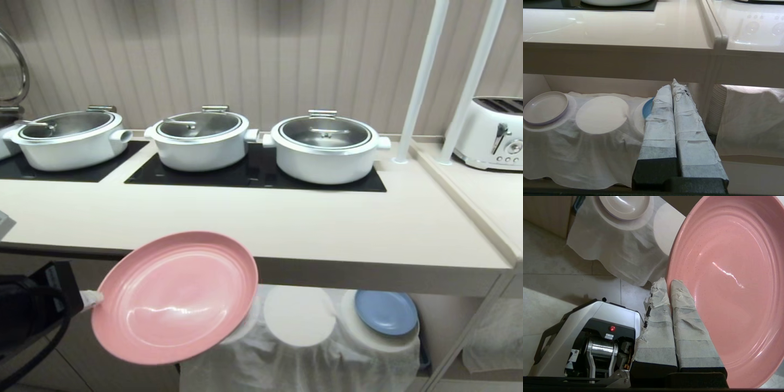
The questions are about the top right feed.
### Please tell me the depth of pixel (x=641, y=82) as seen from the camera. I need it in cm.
90.2 centimeters

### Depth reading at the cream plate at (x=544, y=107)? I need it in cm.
83.3 centimeters

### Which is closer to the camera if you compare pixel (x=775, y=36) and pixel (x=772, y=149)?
pixel (x=775, y=36)

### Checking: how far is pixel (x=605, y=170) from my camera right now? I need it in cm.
78.2 centimeters

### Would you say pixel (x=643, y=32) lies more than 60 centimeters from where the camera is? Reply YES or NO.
NO

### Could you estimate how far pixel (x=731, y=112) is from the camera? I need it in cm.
63.8 centimeters

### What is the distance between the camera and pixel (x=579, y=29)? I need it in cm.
47.9 centimeters

